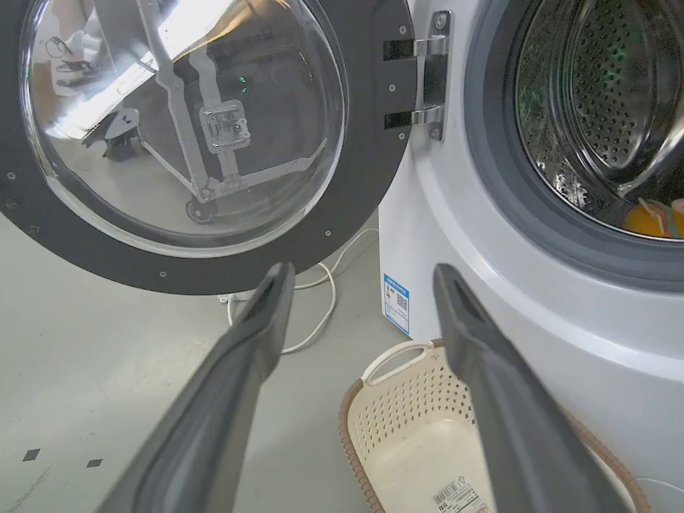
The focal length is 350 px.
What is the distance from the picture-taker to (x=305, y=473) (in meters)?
0.512

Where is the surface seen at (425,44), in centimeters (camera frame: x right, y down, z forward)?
(9.1, -23.4, 37.5)

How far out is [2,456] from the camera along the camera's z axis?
0.575 metres

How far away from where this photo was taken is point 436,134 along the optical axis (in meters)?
0.439

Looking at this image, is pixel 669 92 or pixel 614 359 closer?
pixel 614 359

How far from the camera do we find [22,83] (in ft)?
0.970

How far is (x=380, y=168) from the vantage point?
428 millimetres

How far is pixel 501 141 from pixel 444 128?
2.73 inches

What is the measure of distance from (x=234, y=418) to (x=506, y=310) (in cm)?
43.2

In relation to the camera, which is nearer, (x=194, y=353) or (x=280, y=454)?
(x=280, y=454)

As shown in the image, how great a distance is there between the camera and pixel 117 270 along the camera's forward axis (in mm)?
412

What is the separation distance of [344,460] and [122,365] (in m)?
0.504

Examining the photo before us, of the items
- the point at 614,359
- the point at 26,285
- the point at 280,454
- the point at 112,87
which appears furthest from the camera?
the point at 26,285

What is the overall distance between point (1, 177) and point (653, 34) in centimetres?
85.8

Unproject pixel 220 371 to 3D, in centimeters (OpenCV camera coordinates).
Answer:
(-2.6, 2.4, 7.4)

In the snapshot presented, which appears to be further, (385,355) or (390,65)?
(385,355)

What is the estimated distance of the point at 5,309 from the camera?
2.990ft

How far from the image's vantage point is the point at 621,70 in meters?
0.541

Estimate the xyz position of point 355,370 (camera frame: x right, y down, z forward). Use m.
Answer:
(0.025, 0.215, 0.653)

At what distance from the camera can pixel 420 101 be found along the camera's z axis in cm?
41.0

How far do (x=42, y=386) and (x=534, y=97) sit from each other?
3.588ft

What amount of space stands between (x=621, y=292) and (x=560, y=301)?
6.6 centimetres

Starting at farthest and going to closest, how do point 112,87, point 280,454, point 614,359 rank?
point 280,454, point 614,359, point 112,87
